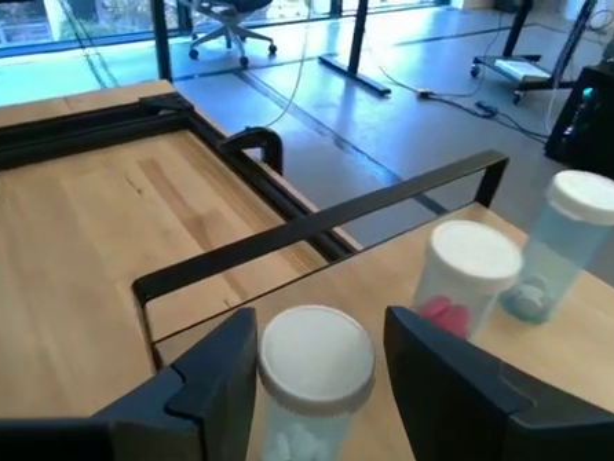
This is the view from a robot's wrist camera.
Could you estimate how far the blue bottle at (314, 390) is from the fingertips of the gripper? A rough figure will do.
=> Approximately 0.02 metres.
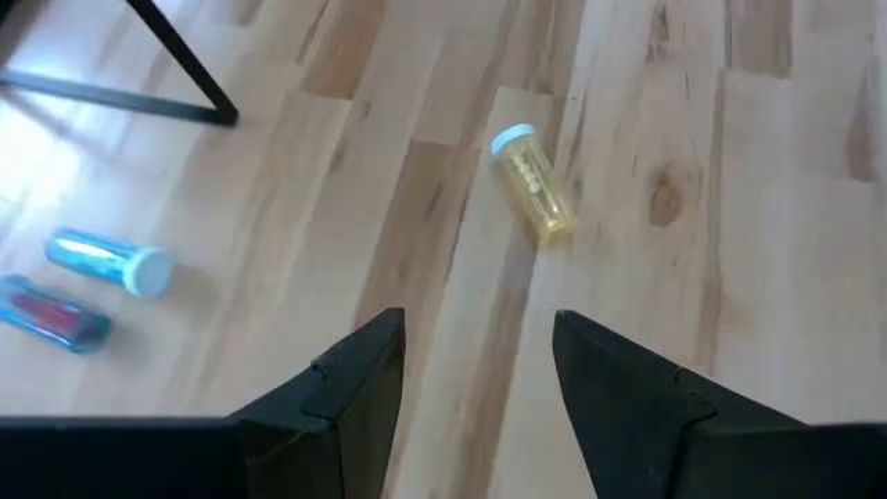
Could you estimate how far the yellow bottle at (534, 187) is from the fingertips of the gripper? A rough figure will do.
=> Approximately 0.15 metres.
